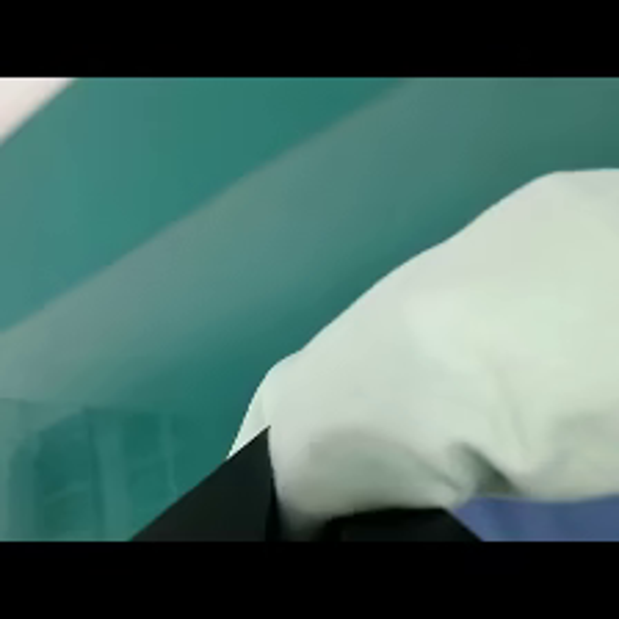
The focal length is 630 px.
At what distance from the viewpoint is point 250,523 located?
115 mm

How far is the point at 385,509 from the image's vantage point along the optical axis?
0.373 ft

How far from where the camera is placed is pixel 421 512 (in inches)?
4.38

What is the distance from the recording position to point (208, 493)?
12.1 centimetres

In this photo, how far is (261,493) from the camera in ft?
0.413
